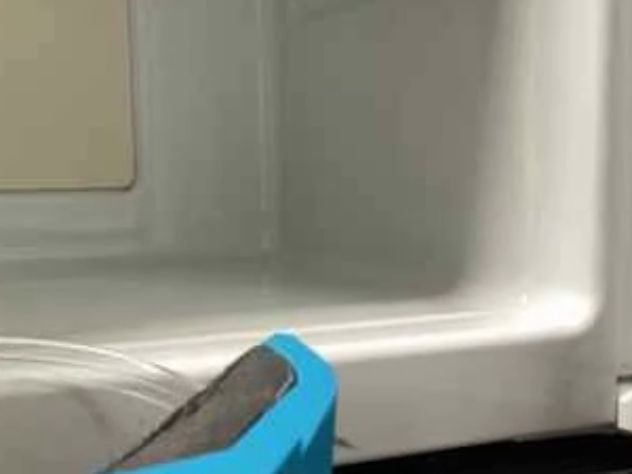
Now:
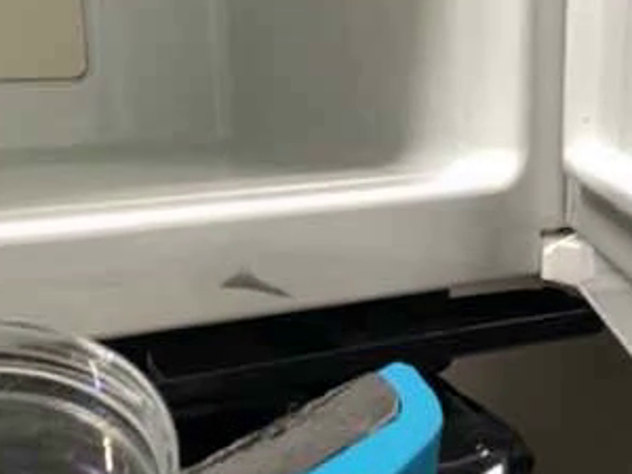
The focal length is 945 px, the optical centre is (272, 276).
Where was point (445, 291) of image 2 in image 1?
[514, 440]
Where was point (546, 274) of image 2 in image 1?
[623, 424]
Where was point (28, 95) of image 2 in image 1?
[75, 205]
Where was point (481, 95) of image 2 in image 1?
[553, 234]
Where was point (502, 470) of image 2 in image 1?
out of view
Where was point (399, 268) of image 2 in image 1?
[468, 417]
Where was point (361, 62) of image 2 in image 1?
[419, 187]
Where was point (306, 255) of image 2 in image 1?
[372, 403]
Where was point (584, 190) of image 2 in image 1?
out of view
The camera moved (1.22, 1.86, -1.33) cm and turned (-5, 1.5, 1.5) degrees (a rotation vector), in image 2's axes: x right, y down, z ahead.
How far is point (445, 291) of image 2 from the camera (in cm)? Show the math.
In image 1: (514, 440)
Lens distortion: small
Without the rotation = (514, 440) rotated by (5, -1.5, -1.5) degrees = (488, 349)
Disparity in y = 349 - 291 = 58 px
Pixels from centre = 349 - 276 = 73 px
Depth = (focal length * move down - pixels from centre * move ahead) / disparity = (945 * 1.86 - 73 * (-1.33)) / 58 = (1757.7 - (-97.09)) / 58 = 1854.79 / 58 = 32.0 cm
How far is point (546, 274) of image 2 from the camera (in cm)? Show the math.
In image 1: (623, 424)
Lens distortion: small
Without the rotation = (623, 424) rotated by (5, -1.5, -1.5) degrees = (595, 331)
Disparity in y = 331 - 274 = 57 px
Pixels from centre = 331 - 276 = 55 px
Depth = (focal length * move down - pixels from centre * move ahead) / disparity = (945 * 1.86 - 55 * (-1.33)) / 57 = (1757.7 - (-73.15)) / 57 = 1830.85 / 57 = 32.1 cm
